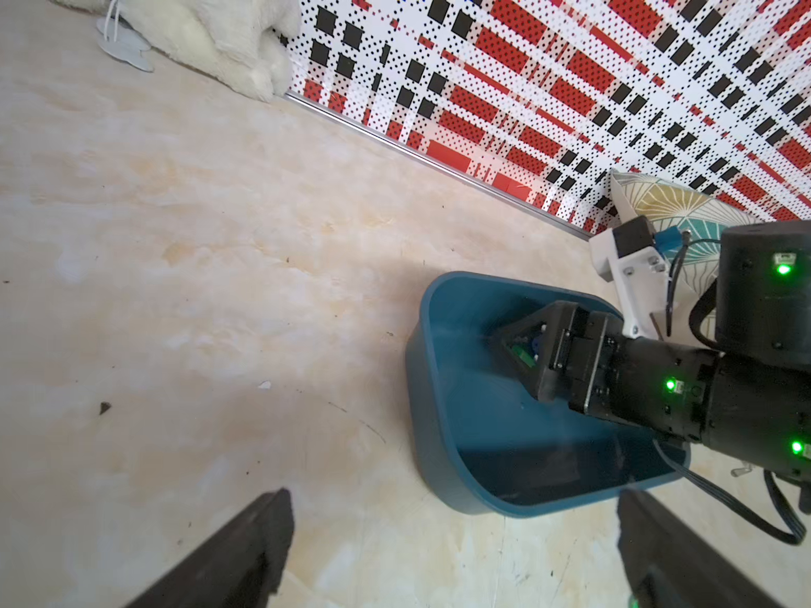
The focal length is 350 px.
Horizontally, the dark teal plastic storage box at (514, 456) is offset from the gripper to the right.
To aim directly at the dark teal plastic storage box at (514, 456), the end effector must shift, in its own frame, down.
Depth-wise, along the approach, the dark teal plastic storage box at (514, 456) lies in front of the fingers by 0.145 m.
